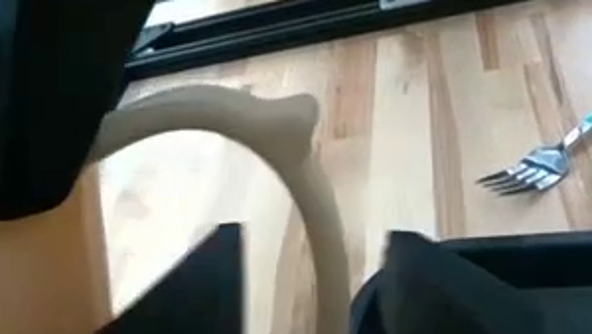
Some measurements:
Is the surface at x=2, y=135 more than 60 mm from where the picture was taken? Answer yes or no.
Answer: yes
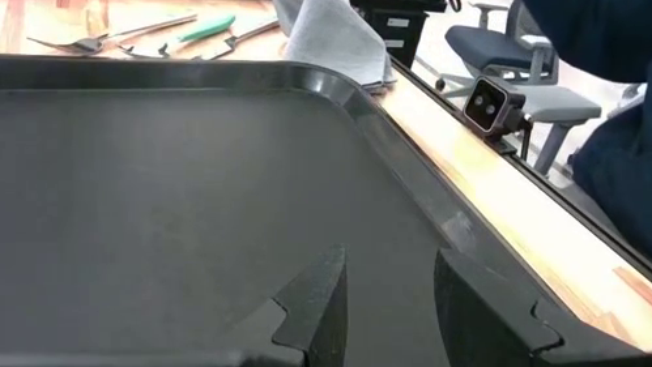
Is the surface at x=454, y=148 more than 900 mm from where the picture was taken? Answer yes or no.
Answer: no
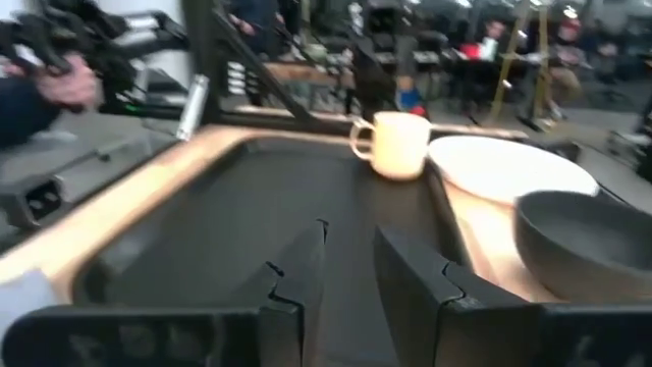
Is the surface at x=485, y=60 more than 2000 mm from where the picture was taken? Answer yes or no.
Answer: yes
